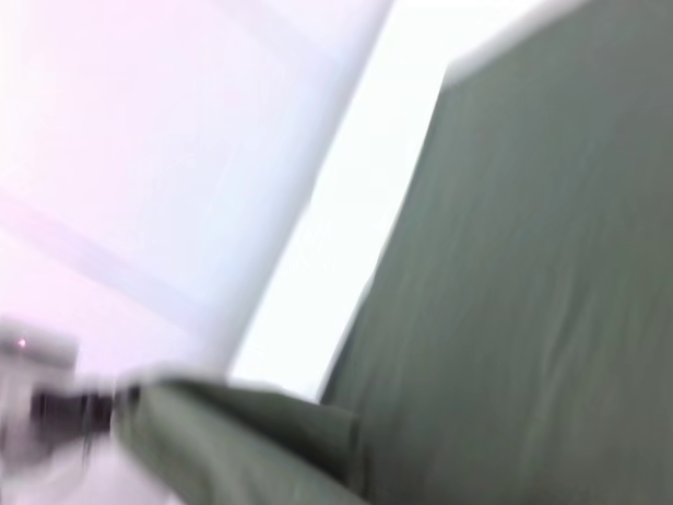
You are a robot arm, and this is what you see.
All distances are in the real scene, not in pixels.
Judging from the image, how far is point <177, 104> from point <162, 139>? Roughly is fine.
6 cm
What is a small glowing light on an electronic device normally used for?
It usually shows that the device is powered on or what state it is in.
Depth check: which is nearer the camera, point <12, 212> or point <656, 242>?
point <656, 242>
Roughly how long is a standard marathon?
A standard marathon is about 42.2 kilometres, or 26.2 miles, long.
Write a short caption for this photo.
Blurry close-up of dark green fabric
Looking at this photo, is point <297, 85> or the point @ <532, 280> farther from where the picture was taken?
point <297, 85>
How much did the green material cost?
Can't tell from the photo.
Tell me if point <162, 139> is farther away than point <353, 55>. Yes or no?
no
